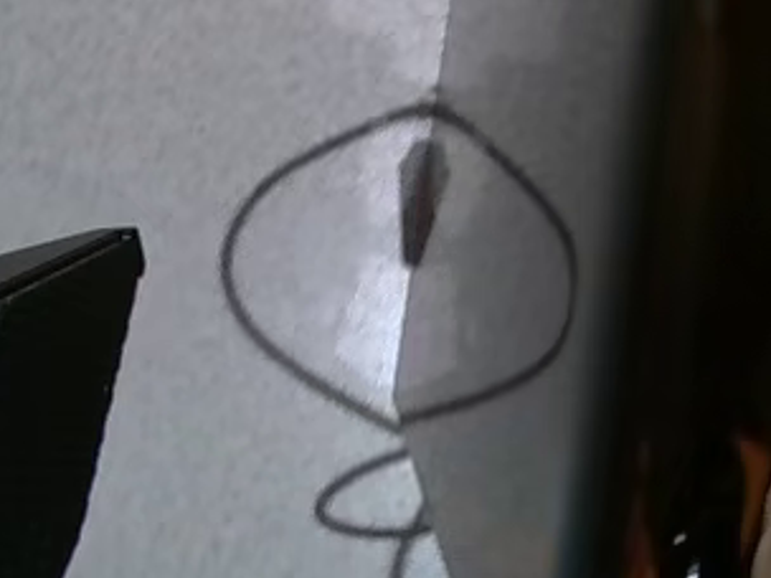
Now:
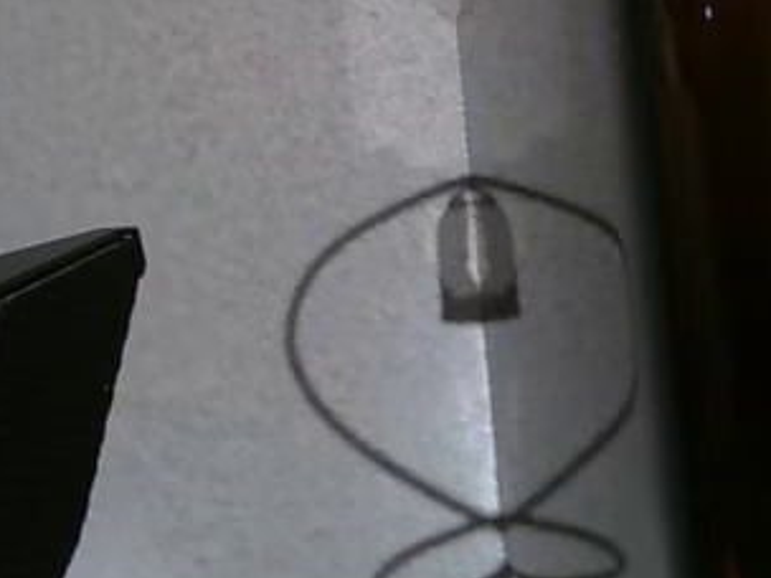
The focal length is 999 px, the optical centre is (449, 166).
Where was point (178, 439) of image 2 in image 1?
[82, 217]
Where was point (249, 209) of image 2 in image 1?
out of view
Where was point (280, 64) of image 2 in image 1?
out of view
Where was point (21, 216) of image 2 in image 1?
out of view
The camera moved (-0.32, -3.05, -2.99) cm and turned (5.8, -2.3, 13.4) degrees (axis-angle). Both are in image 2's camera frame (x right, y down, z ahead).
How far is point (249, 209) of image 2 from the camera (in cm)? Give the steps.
In image 1: out of view, so can't triangulate
Depth ≈ 53.7 cm
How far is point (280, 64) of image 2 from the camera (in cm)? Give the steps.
In image 1: out of view, so can't triangulate
Depth ≈ 54.5 cm
